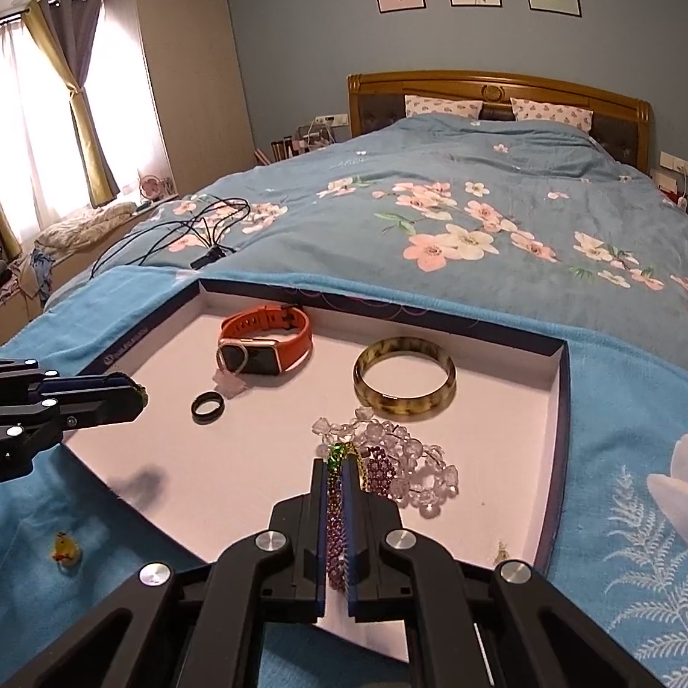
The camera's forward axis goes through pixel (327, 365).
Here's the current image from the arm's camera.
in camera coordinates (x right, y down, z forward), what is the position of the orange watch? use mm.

(-59, -16, 235)

